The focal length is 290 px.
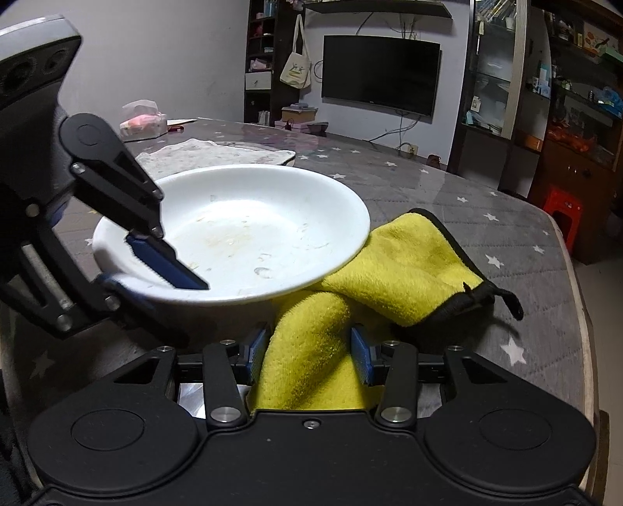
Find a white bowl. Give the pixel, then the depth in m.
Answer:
(253, 218), 0.292 m

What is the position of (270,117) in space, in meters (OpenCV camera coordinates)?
(-0.402, -1.364, 2.573)

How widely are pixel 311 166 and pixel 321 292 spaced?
1.203 feet

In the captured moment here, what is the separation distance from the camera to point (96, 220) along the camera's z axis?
284mm

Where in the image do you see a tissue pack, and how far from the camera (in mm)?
[142,119], 634 mm

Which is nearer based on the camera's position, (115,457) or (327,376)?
(115,457)

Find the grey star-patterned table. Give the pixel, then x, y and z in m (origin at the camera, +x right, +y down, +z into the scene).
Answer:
(448, 187), at (0.239, -0.123, 0.459)

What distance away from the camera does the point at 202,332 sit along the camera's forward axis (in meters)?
0.158

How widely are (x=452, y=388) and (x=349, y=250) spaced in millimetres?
120

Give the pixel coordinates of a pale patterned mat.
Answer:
(218, 154)

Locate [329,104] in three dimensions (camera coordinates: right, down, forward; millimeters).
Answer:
(169, -1471, 2513)

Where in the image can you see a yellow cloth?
(409,265)

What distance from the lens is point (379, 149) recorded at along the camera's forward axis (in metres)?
2.305

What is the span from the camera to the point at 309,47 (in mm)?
2283

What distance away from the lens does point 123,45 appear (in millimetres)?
1366

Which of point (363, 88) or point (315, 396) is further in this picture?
point (363, 88)

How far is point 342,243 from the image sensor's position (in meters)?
0.194

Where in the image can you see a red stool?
(561, 210)

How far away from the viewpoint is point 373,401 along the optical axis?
118mm

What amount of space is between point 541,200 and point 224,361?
7.669 feet

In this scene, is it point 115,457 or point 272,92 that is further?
point 272,92

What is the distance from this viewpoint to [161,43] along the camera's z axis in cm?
161.1

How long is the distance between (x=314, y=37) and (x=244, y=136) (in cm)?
239.0
